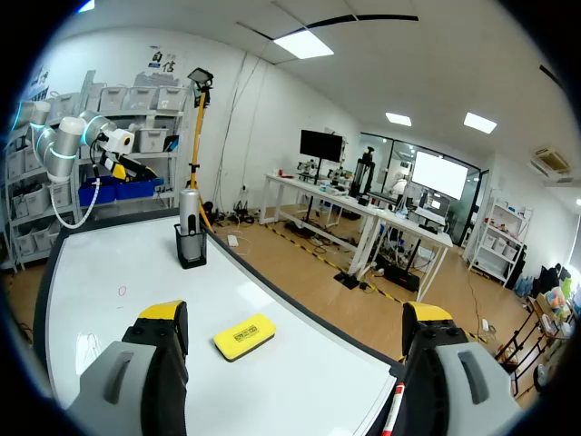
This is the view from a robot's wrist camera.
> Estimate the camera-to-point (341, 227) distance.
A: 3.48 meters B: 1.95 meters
A
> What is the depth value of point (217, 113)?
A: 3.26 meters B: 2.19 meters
B
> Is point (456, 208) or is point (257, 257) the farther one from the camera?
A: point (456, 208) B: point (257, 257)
A
